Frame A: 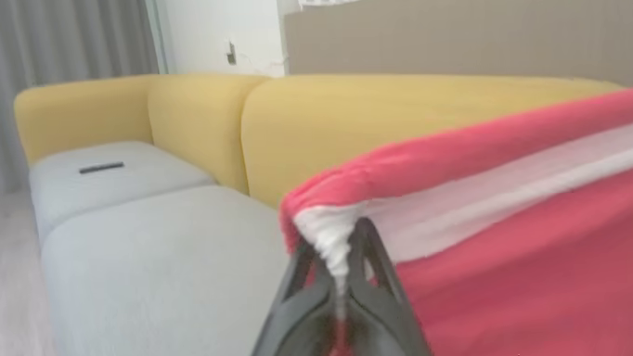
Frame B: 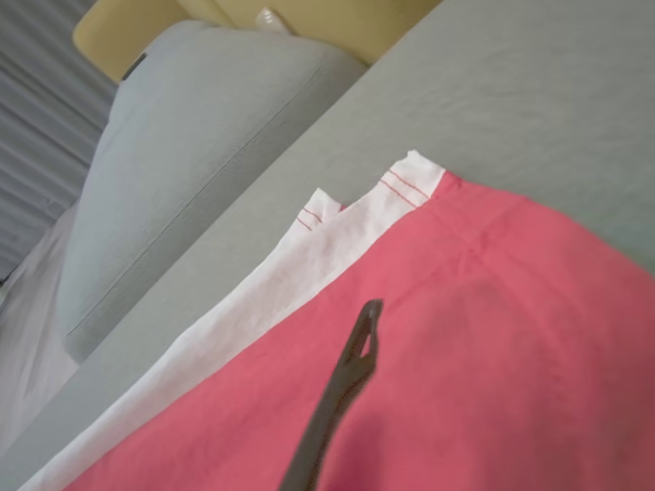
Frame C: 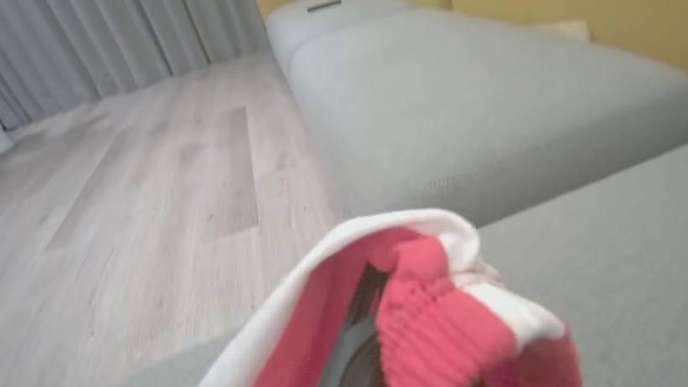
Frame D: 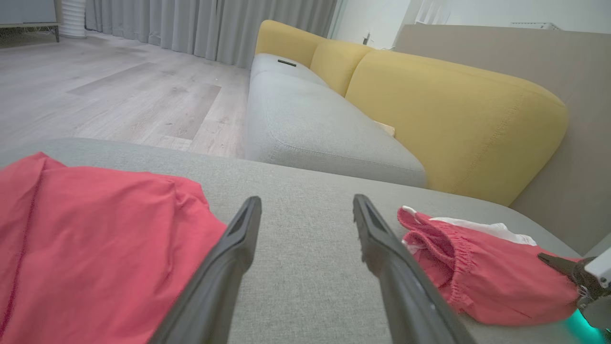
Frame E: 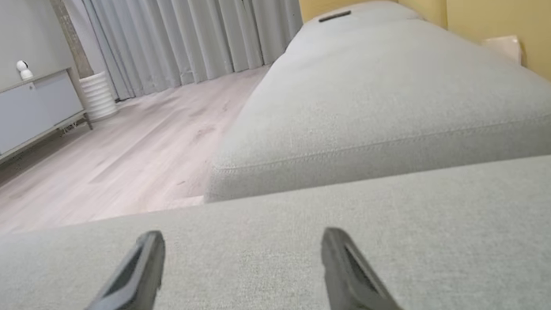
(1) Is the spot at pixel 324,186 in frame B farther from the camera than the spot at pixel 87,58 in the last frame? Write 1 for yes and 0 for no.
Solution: 0
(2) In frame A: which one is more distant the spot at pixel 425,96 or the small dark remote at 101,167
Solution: The small dark remote at 101,167
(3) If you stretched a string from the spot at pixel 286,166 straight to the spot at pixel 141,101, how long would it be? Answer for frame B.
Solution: ~81cm
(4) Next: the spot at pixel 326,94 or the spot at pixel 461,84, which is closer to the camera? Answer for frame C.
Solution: The spot at pixel 461,84
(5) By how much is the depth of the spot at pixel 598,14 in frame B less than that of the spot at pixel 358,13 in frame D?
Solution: 226cm
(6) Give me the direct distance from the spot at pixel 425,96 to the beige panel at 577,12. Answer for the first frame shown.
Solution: ~33cm
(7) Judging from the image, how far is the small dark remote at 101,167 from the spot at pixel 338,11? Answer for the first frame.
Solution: ~106cm
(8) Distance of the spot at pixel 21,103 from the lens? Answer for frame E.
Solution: ~243cm
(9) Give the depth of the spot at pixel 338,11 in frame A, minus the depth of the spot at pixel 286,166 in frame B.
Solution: 122cm
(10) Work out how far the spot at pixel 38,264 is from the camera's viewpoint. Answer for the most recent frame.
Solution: ~36cm
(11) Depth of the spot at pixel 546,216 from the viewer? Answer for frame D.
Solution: ~72cm
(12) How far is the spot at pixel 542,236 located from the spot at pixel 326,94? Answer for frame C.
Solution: ~71cm
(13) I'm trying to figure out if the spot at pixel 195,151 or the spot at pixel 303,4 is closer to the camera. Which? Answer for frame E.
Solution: The spot at pixel 195,151
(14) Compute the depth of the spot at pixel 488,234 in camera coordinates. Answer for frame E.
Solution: ~25cm
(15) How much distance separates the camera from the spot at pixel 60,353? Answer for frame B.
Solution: ~154cm
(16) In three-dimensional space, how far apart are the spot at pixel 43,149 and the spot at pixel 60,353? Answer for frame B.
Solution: ~236cm
